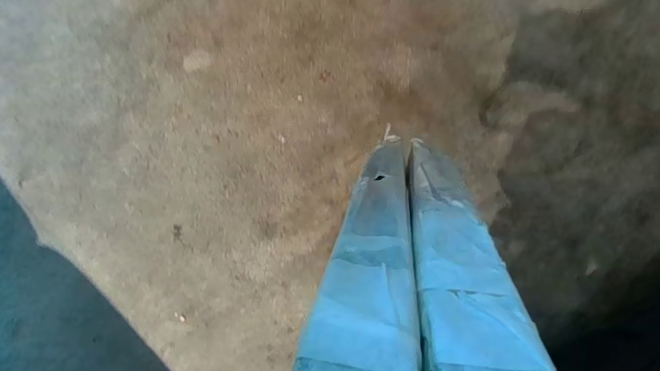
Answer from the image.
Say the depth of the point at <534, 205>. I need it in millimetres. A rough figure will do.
494 mm
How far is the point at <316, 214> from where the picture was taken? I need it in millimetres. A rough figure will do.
512 mm
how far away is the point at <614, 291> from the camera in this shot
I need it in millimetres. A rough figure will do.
506 mm
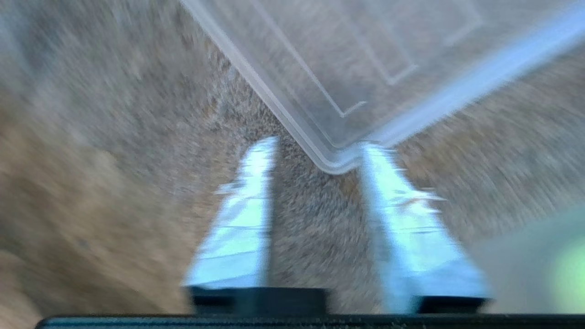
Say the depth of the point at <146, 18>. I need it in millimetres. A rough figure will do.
192 mm
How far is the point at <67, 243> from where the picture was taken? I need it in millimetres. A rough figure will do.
339 mm
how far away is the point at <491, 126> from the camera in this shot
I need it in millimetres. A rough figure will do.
161 mm
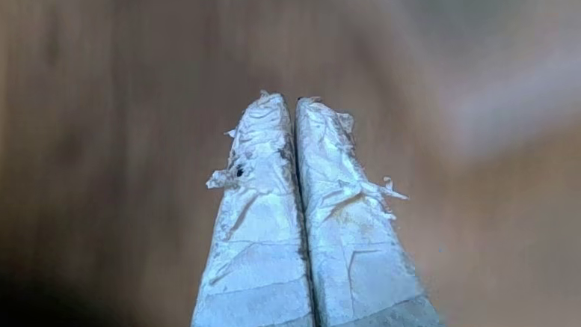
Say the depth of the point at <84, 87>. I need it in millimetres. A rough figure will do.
333 mm
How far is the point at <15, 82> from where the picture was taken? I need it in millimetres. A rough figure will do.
330 mm
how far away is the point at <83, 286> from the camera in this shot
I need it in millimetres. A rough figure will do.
469 mm
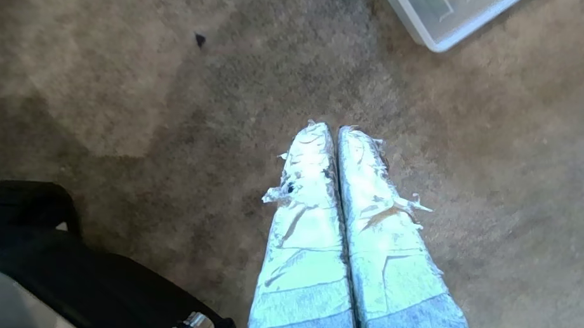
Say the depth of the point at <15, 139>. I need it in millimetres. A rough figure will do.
514 mm
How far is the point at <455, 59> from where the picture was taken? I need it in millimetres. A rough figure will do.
472 mm
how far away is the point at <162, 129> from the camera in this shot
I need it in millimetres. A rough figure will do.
502 mm
